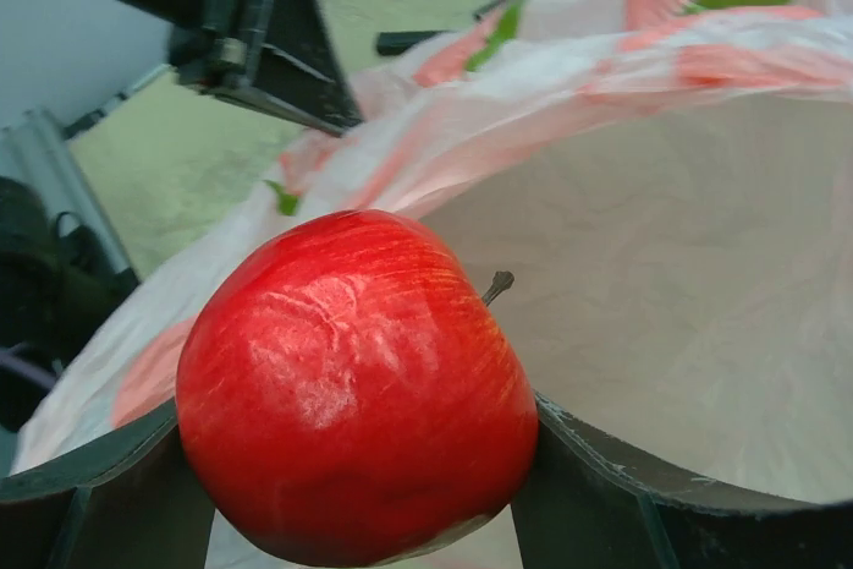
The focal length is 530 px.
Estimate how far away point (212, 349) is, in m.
0.095
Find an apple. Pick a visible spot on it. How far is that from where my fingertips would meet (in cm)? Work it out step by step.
Where the fingertips would meet: at (367, 395), depth ≈ 14.8 cm
Apple: at (358, 404), depth ≈ 8.6 cm
Forward = object depth - fingertip depth = 8.6 - 14.8 = -6.2 cm
Right of the fingertips ≈ -0.1 cm
Down from the fingertips ≈ -0.9 cm
Total distance = sqrt(forward^2 + right^2 + down^2) = sqrt((-6.2)^2 + (-0.1)^2 + (-0.9)^2) = 6.3 cm
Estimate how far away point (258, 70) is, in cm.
23.9
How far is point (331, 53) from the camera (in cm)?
26.9
